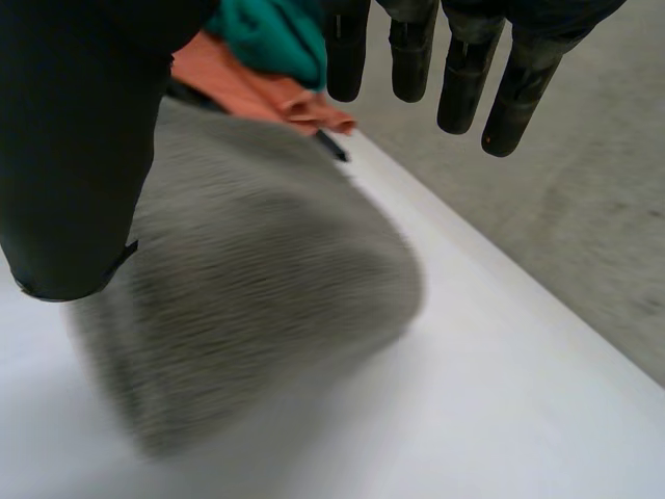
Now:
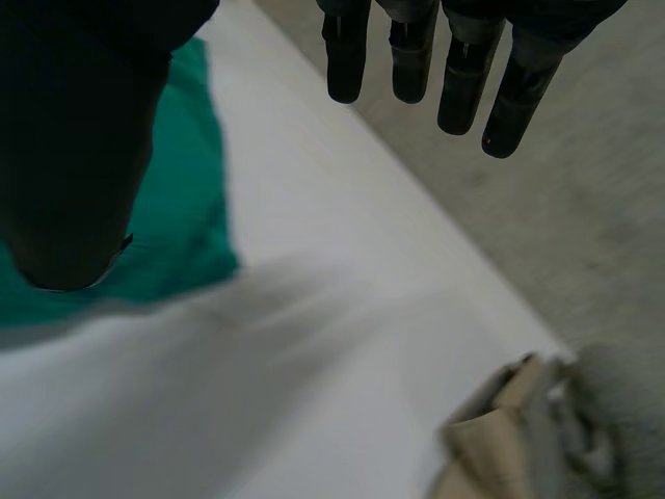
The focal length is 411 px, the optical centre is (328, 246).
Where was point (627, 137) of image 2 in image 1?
out of view
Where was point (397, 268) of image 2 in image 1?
[631, 450]
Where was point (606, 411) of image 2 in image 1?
out of view
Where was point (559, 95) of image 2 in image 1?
out of view
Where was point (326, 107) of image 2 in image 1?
[462, 235]
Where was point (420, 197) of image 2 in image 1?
[583, 329]
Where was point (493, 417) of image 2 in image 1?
out of view
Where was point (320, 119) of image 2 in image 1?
[466, 251]
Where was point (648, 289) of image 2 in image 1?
out of view
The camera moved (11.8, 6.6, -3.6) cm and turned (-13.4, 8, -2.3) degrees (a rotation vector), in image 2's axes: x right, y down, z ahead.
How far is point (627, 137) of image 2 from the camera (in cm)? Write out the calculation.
Match in image 1: out of view, so can't triangulate
Estimated depth ≈ 52.3 cm
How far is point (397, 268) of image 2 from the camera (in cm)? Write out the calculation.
Match in image 1: (631, 450)
Lens distortion: small
With the camera's turn undone = (631, 450) rotated by (13.4, -8, 2.3) degrees = (526, 339)
Parallax in x = 526 − 397 = 129 px
Pixels from centre = 526 − 328 = 198 px
Depth = (focal length × move right − pixels from centre × move ahead) / parallax = (411 × 11.8 − 198 × (-3.6)) / 129 = (4849.8 − (-712.8)) / 129 = 5562.6 / 129 = 43.1 cm
